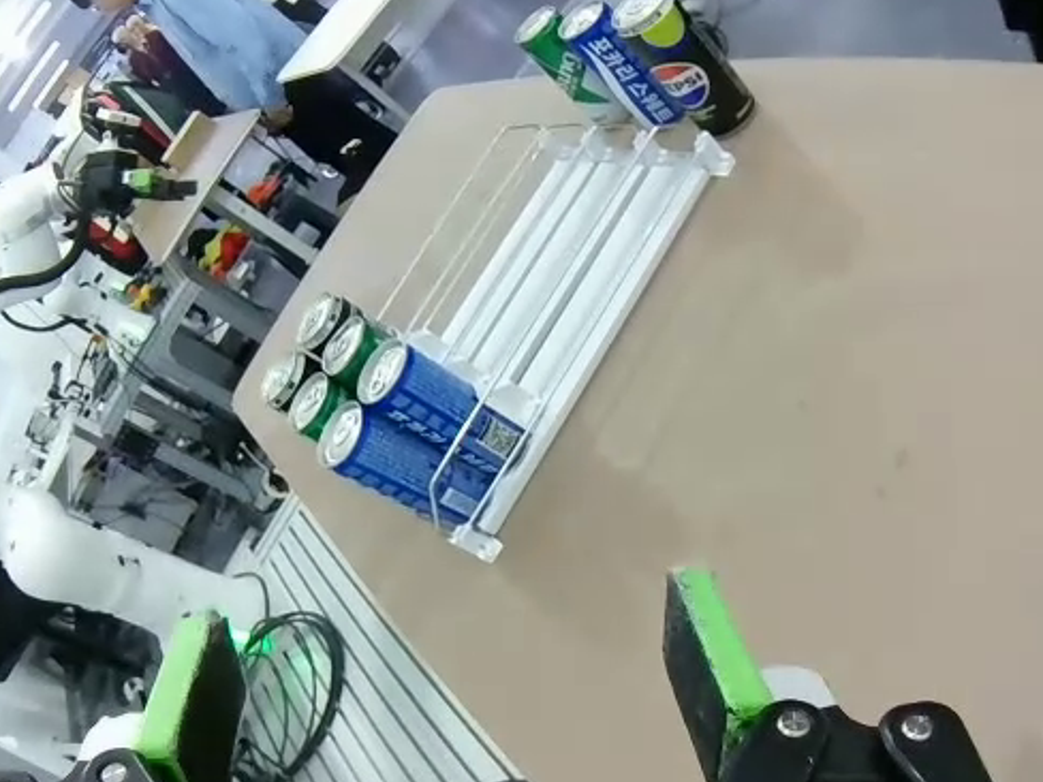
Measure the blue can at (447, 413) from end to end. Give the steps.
Real size ≈ 12.8 cm
Opposite edges: (366, 363), (509, 452)
Size in the image = sqrt((509 - 366)^2 + (452 - 363)^2) = 168 px
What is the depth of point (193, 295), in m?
2.513
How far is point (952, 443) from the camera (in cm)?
37.7
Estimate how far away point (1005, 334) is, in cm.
37.8
